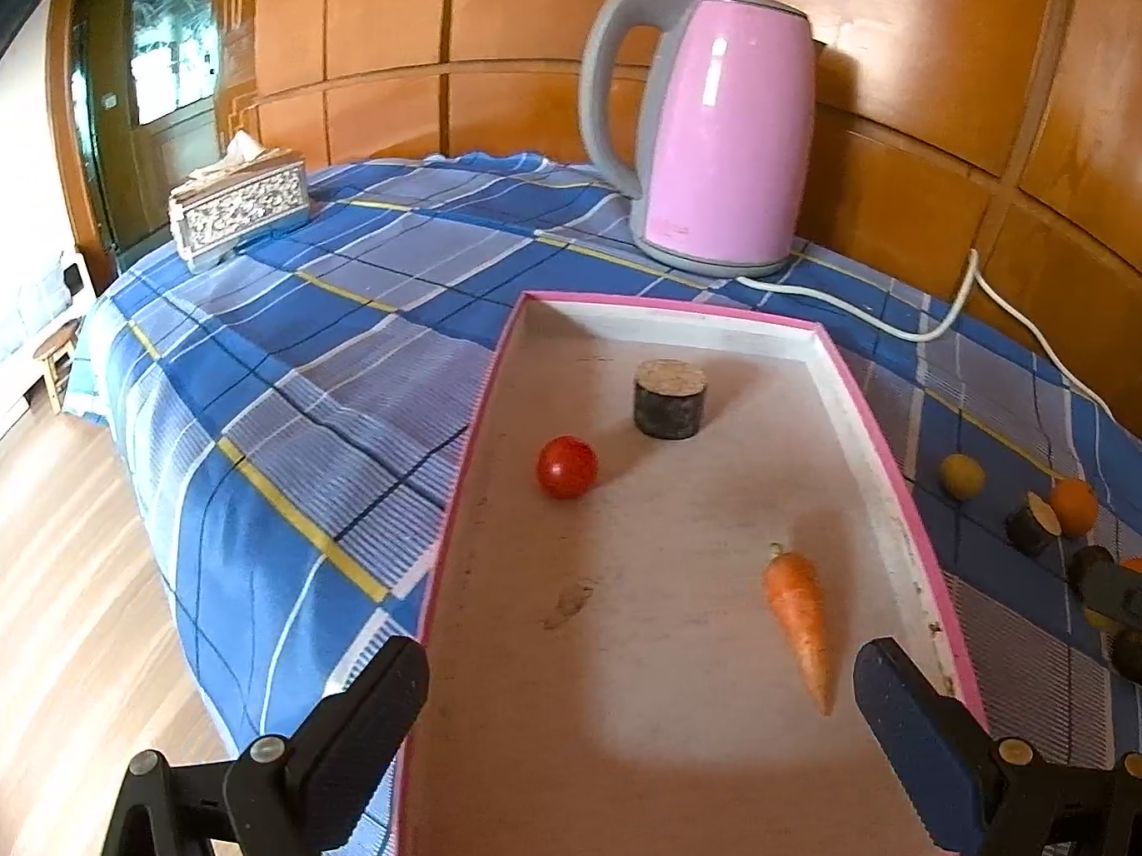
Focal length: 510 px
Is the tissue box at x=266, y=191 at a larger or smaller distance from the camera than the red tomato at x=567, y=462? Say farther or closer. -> farther
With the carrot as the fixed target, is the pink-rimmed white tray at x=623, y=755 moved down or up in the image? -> up
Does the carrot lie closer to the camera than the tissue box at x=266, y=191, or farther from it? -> closer
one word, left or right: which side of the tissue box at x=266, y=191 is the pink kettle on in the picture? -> right
